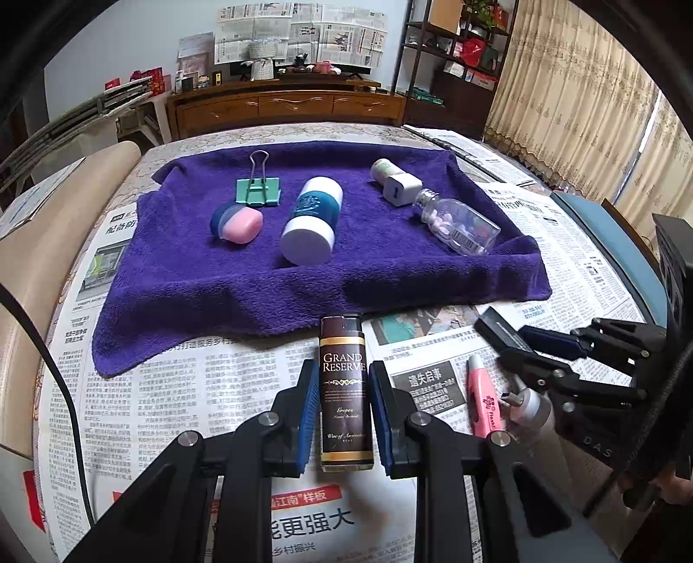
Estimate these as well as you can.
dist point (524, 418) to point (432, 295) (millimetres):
100
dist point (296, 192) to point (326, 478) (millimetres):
244
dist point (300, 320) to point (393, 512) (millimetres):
117
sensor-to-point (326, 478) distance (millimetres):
111
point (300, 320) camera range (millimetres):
147
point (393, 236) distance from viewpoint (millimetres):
221
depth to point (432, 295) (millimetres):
170
